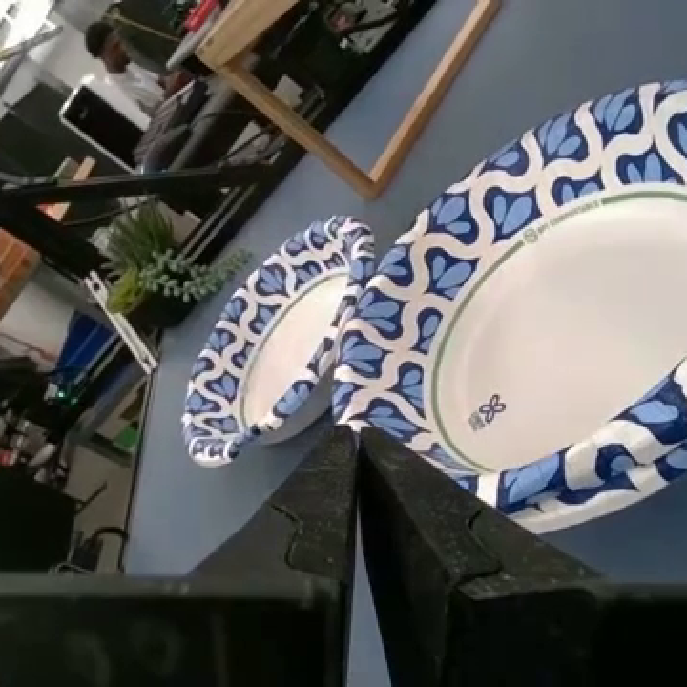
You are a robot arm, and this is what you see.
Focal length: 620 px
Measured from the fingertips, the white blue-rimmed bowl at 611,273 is 6.9in away.
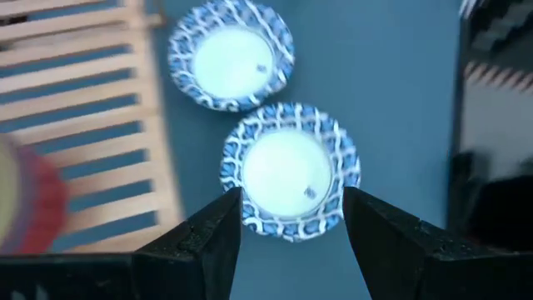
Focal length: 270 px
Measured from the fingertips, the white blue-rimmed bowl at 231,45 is 15.2in away.
